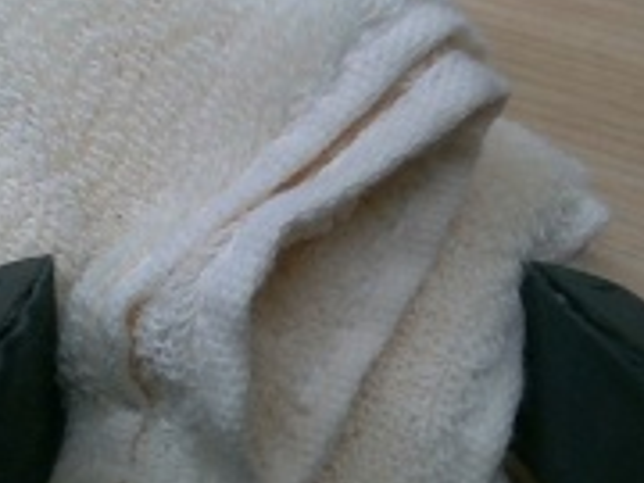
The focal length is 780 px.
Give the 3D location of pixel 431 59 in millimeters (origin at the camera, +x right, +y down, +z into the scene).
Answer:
(11, -20, 87)

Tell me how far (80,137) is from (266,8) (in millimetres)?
26

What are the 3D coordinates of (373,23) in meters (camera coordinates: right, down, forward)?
(0.005, -0.024, 0.089)

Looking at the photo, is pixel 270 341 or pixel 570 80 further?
pixel 570 80

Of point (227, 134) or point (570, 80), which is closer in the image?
point (227, 134)

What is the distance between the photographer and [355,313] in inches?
3.36

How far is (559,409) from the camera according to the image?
0.083m

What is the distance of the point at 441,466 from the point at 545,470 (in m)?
0.012

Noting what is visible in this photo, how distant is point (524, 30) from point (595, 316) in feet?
0.253

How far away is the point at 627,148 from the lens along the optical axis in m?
0.128

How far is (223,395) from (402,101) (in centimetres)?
3.6

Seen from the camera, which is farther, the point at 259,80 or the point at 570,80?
the point at 570,80

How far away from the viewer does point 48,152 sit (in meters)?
0.090

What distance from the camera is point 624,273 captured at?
119 mm

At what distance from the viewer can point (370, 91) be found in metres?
0.085

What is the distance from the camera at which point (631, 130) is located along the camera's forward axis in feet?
0.427

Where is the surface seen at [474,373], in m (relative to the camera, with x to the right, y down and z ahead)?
(0.016, 0.014, 0.087)

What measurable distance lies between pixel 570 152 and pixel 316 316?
6.4cm

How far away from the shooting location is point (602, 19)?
0.141m

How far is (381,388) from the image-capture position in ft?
0.277
